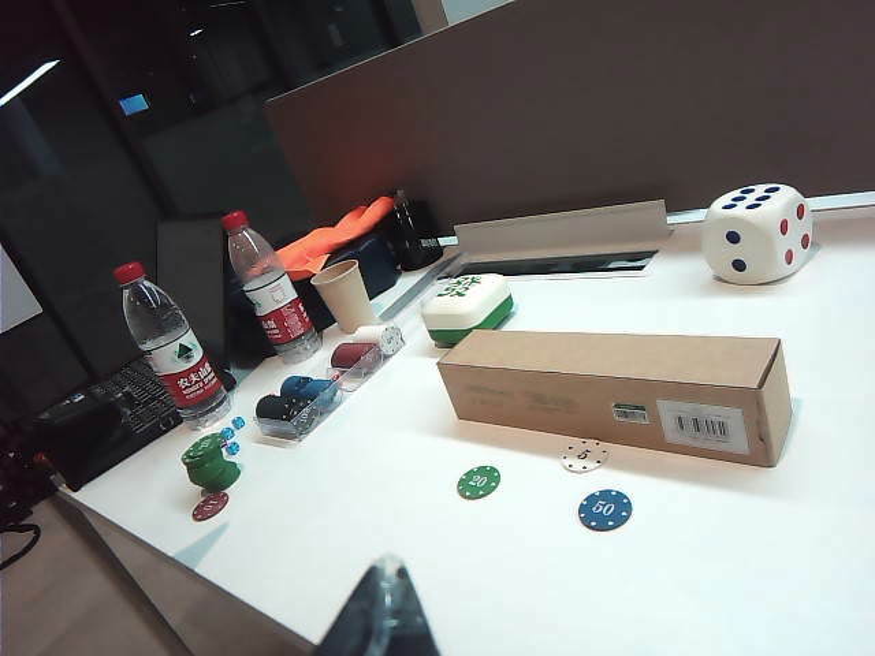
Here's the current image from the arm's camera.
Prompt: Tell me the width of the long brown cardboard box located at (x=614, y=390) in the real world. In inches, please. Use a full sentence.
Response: The estimated width of the long brown cardboard box located at (x=614, y=390) is 3.6 in.

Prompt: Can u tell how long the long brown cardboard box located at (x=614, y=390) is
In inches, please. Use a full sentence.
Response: The span of the long brown cardboard box located at (x=614, y=390) along its longest direction is 11.5 in.

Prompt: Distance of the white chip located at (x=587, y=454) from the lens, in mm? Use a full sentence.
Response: The range from the camera to the white chip located at (x=587, y=454) is 508 mm.

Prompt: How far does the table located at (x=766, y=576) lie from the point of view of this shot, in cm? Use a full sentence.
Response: The table located at (x=766, y=576) has a depth from the camera of 36.4 cm.

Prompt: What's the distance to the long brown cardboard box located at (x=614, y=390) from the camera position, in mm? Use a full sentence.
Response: From the viewpoint of this photo, the long brown cardboard box located at (x=614, y=390) is 482 mm away.

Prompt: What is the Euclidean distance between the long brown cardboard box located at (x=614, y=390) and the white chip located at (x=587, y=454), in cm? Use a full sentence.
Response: Measured in 3D, the distance from the long brown cardboard box located at (x=614, y=390) to the white chip located at (x=587, y=454) is 6.2 cm.

